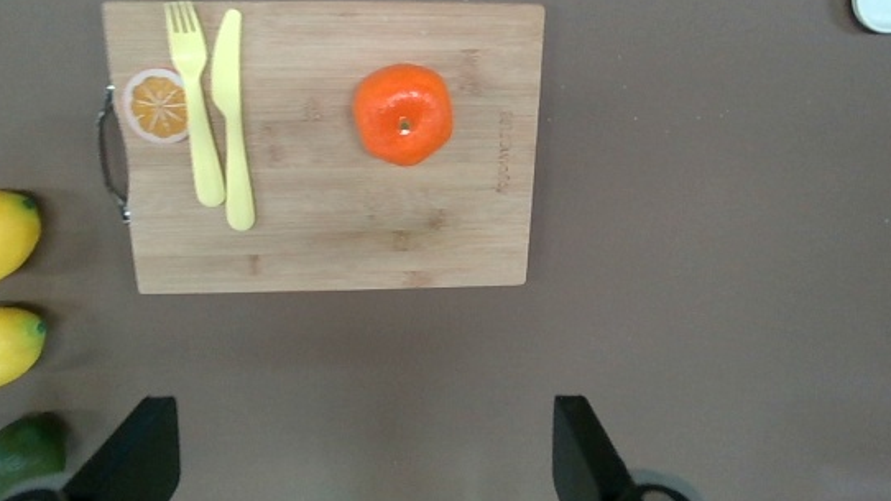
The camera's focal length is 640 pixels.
How far does the arm still need to advance before the fingertips are even with the orange at 400,105? Answer in a sentence.
Answer: The approach depth from the fingertips to the orange at 400,105 is about 11.3 inches.
I need the approach-axis distance from the fingertips to the wooden board at 346,219. Answer in a sentence.
Answer: The approach depth from the fingertips to the wooden board at 346,219 is about 14.2 inches.
Does the wooden board at 346,219 appear on the left or right relative to the tool tip? Answer in a sentence.
Answer: The lateral correction needed for the wooden board at 346,219 is to the left.
How much should the claw move across and up or down to aim at the orange at 400,105? Answer in a sentence.
Answer: Depth aside, aligning with the orange at 400,105 needs a move of 0.2 inches right and 3.2 inches up.
